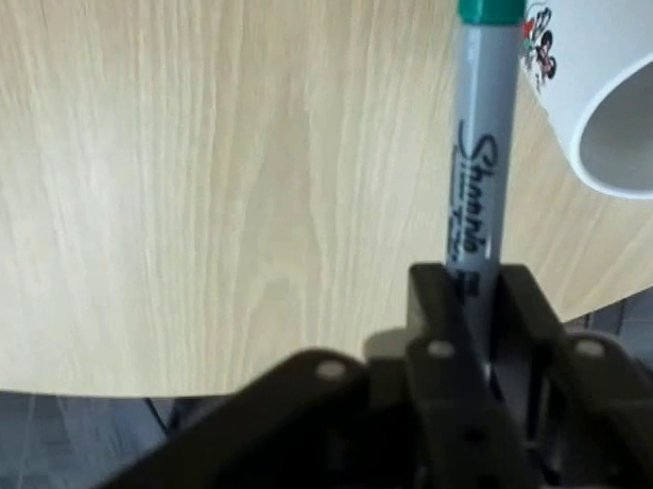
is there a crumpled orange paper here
no
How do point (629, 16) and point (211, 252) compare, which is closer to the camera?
point (629, 16)
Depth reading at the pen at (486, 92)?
0.143 m
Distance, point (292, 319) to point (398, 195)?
0.143 m
